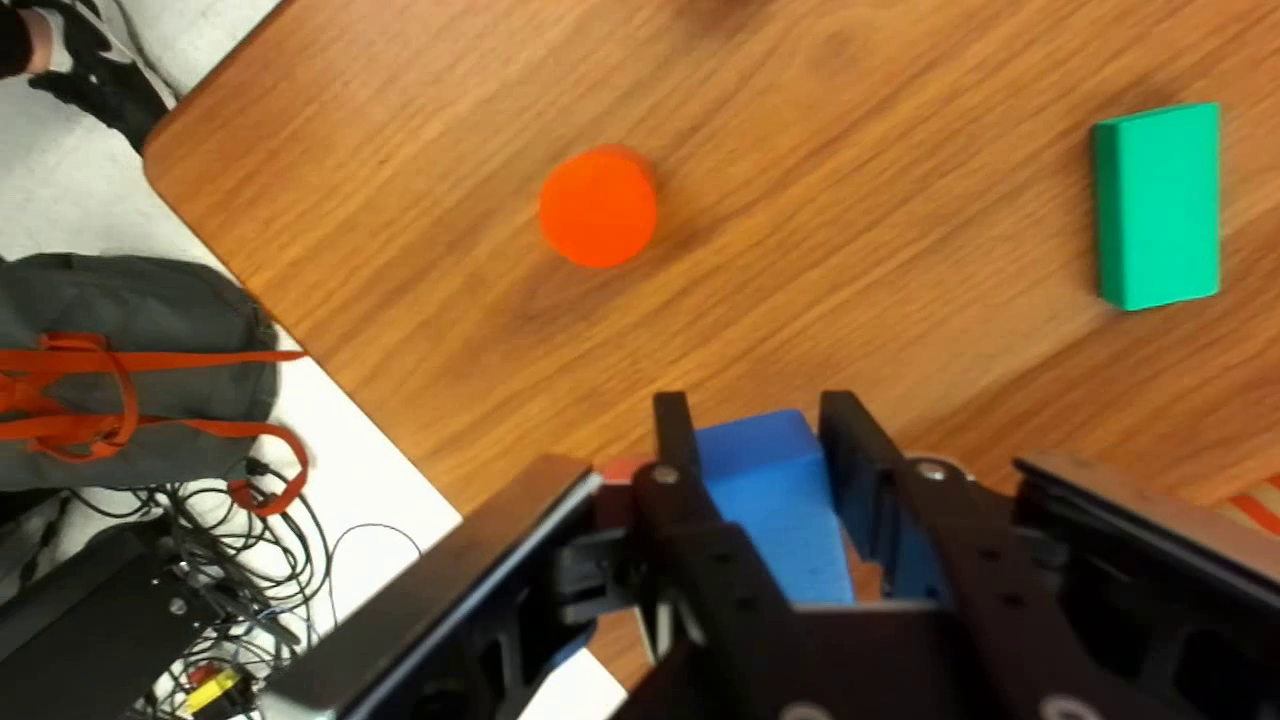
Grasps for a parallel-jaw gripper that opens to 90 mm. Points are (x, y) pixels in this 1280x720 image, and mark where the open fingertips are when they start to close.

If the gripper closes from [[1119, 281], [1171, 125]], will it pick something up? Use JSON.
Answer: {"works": false, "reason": "too_narrow"}

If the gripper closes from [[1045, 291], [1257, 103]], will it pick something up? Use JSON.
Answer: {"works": true}

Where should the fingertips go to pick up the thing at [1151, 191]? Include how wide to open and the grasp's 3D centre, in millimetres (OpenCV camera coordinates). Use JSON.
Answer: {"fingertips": [[1063, 225], [1228, 186]], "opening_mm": 50, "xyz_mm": [164, -50, 238]}

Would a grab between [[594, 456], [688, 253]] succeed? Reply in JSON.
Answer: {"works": false, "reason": "finger_hits_object"}

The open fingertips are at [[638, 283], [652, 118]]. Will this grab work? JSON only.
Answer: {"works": true}

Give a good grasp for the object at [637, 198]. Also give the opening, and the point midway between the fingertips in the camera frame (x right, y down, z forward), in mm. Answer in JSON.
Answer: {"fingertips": [[538, 141], [672, 255]], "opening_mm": 52, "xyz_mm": [-10, -48, 220]}

